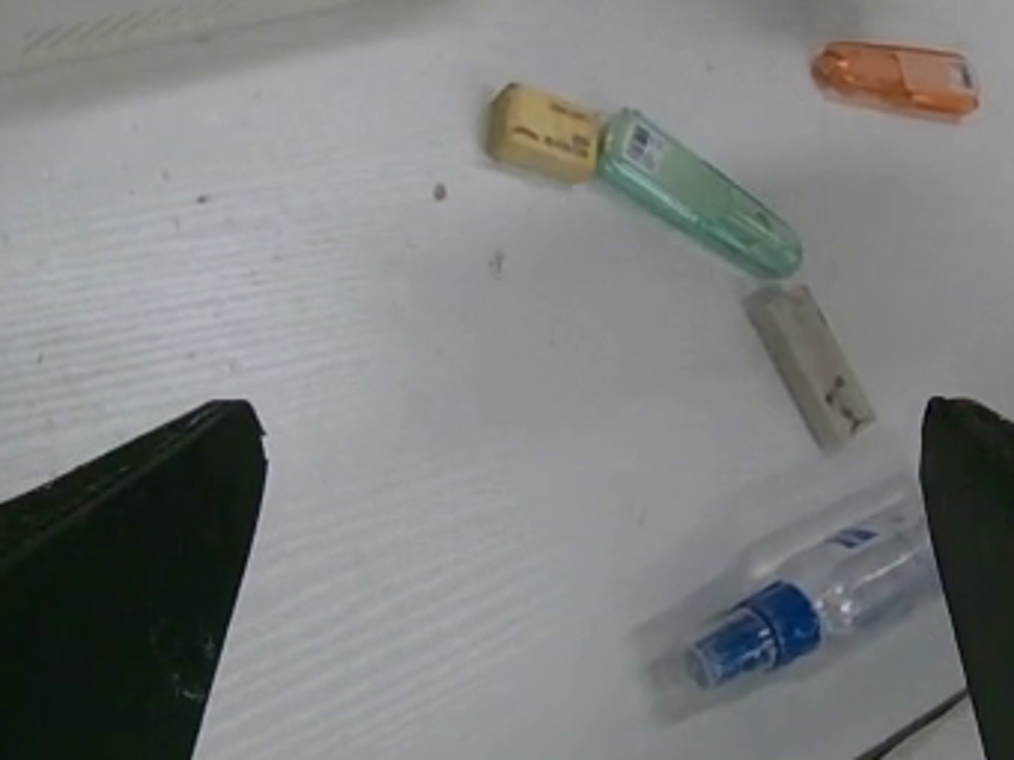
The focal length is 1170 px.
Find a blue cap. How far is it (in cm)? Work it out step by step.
Location: (770, 630)
Edges: (689, 670), (812, 608)
Size in pixels = √((812 - 689)² + (670 - 608)²) = 138 px
Real size ≈ 4.2 cm
Distance = focal length × real size / size in pixels = 1170 × 4.2 / 138 = 35.6 cm
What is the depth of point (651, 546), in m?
0.352
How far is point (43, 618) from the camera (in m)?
0.094
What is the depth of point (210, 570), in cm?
13.2
